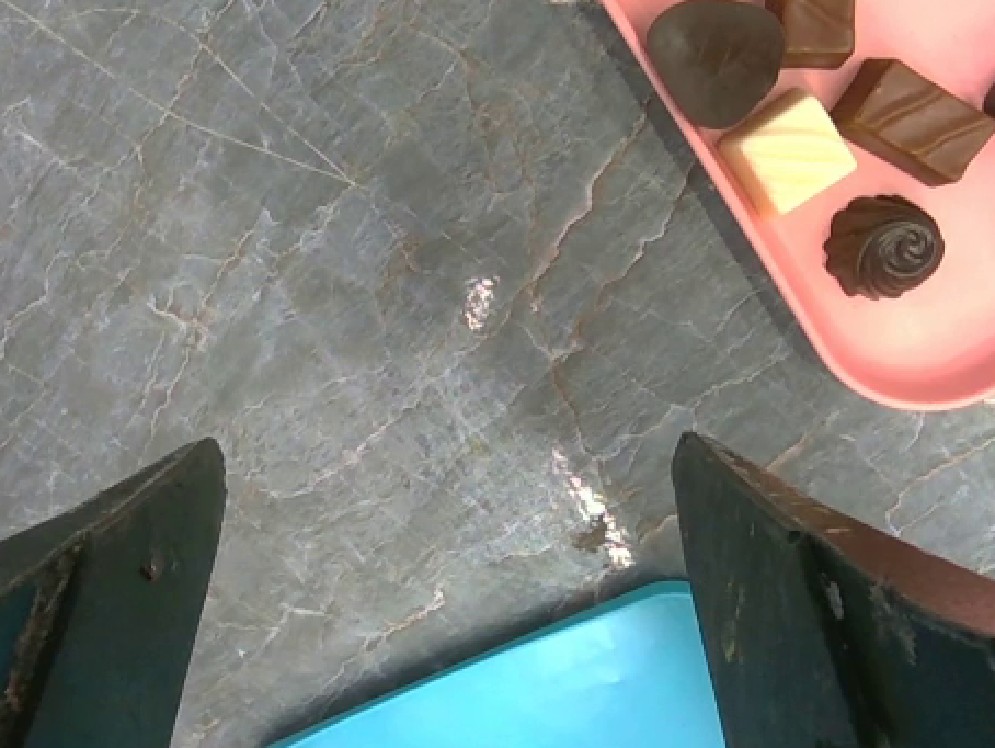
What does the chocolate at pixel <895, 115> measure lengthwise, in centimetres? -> 3.5 cm
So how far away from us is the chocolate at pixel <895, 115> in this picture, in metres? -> 0.217 m
